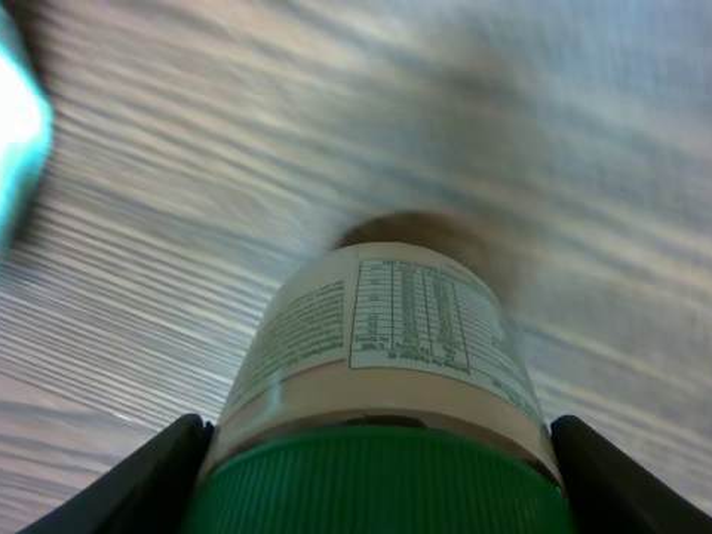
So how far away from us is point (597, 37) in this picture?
It's 4.6 inches away.
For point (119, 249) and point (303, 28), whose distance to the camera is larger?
Point (119, 249) is deeper.
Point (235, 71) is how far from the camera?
I'd estimate 5.7 inches.
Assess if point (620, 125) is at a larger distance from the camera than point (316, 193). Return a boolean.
False
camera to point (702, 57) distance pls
Roughly 4.5 inches from the viewpoint.
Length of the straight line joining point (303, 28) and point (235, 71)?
About 1.0 inches apart.
